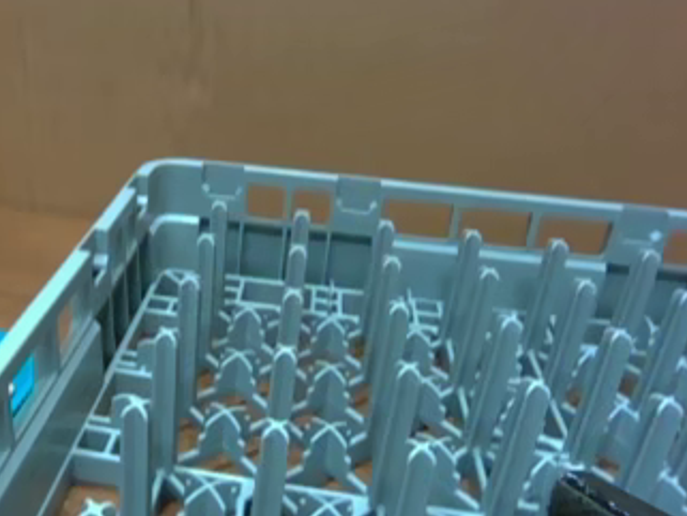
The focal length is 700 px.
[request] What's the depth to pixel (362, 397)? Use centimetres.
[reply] Close to 42.2 cm.
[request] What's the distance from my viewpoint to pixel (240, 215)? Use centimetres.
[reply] About 49.2 cm.
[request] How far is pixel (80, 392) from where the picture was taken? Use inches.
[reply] Looks like 13.2 in.
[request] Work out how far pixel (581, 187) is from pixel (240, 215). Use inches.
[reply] roughly 11.3 in
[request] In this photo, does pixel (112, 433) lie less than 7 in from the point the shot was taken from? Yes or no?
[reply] No
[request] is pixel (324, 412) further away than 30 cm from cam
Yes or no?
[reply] Yes
